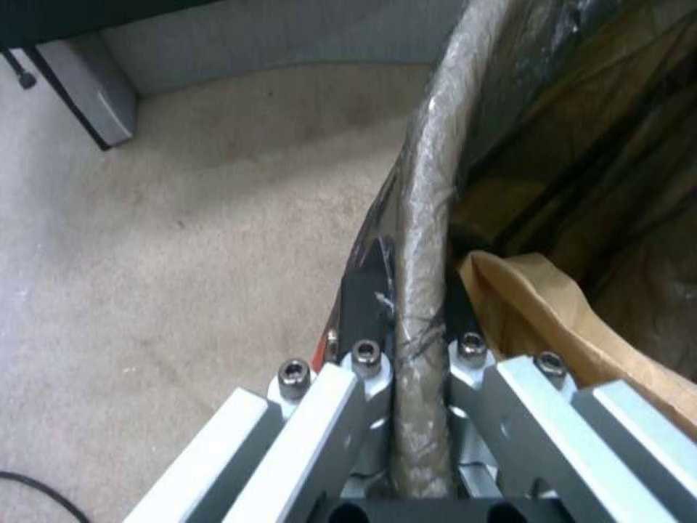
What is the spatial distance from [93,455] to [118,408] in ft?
0.153

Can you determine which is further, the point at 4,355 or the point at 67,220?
the point at 67,220

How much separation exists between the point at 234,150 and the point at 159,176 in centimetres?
13.2

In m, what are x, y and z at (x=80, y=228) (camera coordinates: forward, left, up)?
(0.569, 0.438, 0.042)

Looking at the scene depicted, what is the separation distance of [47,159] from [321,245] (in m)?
0.544

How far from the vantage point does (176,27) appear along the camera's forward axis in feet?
1.960

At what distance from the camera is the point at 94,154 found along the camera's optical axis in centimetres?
63.1

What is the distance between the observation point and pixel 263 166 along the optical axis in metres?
0.581

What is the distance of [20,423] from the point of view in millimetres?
453

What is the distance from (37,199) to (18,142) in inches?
5.50

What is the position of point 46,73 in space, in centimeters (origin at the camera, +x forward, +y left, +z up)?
(51.3, 44.3, 20.9)

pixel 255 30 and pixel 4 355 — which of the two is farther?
pixel 255 30

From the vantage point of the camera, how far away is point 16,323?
20.15 inches

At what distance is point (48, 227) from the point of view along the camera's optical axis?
0.576 metres

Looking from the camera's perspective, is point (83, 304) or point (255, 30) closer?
point (83, 304)

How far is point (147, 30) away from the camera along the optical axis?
594mm

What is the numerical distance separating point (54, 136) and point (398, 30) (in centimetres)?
65.6

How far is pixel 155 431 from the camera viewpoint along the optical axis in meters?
0.429

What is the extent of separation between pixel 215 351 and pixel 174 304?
8.8 centimetres

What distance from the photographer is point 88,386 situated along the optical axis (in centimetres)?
46.2

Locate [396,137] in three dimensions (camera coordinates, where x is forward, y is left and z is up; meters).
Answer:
(0.578, -0.078, 0.153)

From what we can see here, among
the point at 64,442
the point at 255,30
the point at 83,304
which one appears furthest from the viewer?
the point at 255,30

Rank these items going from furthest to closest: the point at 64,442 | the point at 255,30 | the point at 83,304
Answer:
the point at 255,30, the point at 83,304, the point at 64,442
